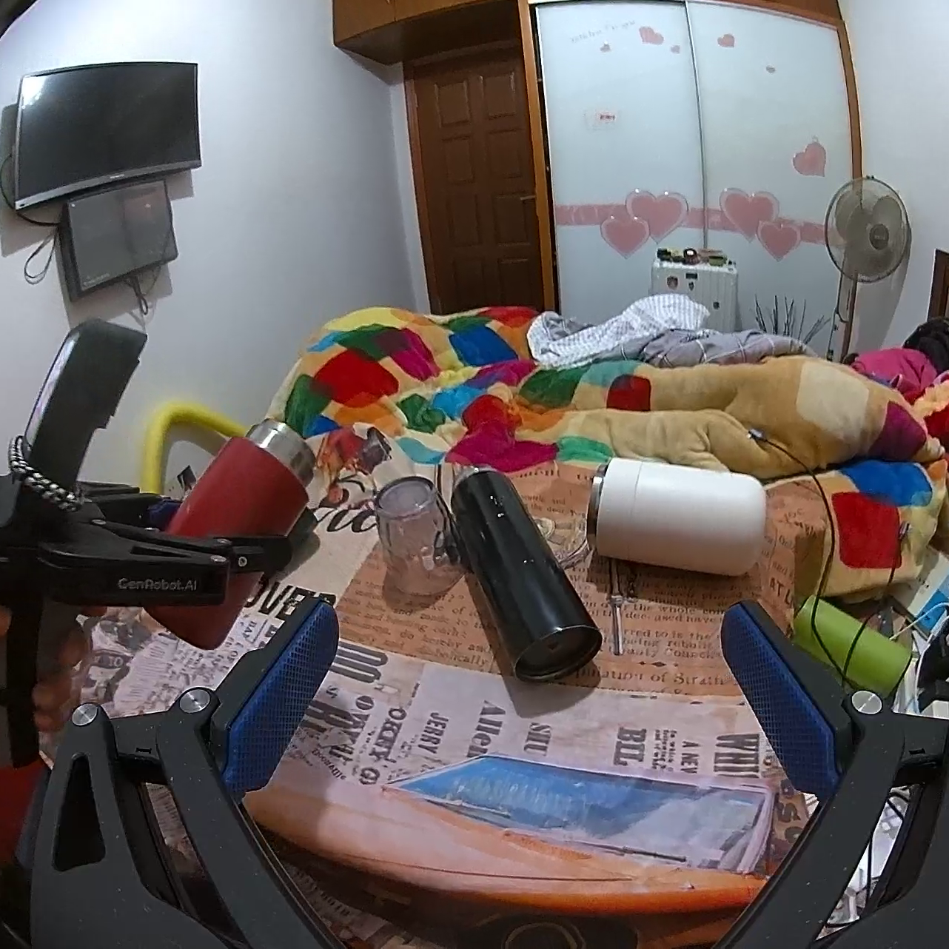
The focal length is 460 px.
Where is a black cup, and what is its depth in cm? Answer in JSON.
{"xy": [522, 572], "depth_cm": 31.5}
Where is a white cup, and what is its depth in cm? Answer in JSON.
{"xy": [677, 517], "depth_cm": 32.8}
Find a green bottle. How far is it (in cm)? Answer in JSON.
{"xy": [847, 646], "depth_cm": 39.3}
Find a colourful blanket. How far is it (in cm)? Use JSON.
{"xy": [540, 402], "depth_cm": 85.2}
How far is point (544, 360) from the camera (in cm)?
101.4
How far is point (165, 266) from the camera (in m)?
1.025
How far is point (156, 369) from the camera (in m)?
1.077
